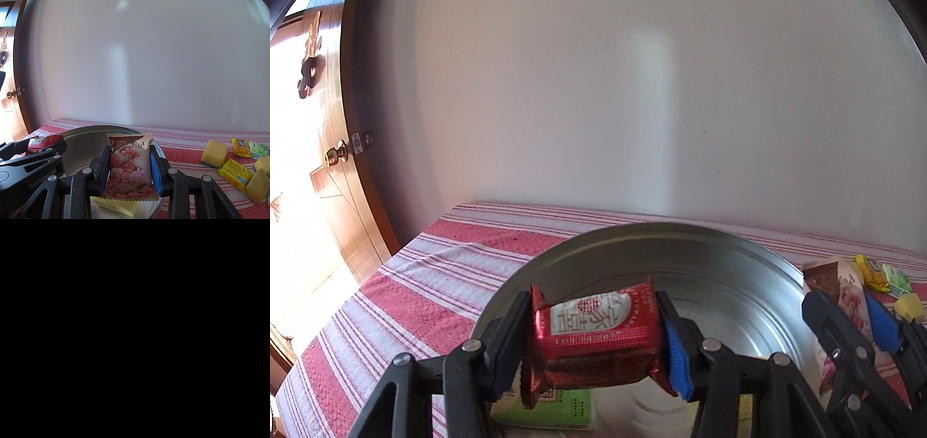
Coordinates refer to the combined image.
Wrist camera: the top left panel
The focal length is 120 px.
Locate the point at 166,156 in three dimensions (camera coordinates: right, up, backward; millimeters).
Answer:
(76, -110, -263)

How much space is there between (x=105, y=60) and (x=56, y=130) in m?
0.343

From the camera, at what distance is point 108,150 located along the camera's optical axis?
10.6 cm

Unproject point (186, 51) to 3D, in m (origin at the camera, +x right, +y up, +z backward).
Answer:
(0.140, 0.159, -0.279)

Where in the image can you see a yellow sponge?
(116,203)

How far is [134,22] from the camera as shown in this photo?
0.283 meters

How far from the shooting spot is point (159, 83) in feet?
1.080

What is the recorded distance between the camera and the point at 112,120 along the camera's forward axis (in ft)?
1.348

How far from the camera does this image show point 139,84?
345mm

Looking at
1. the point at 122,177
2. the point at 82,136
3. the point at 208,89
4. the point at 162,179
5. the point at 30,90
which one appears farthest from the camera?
the point at 30,90

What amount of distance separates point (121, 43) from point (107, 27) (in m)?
0.079

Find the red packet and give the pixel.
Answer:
[44,140]

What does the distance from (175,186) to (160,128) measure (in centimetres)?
31.7

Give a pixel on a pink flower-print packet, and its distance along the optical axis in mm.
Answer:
[130,168], 96 mm

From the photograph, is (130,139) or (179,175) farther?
(130,139)

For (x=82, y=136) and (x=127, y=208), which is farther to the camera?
(x=82, y=136)

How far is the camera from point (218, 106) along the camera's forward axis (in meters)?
0.298

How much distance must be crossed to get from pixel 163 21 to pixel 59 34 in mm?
401

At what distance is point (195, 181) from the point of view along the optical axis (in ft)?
0.221

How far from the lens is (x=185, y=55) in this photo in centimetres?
28.3
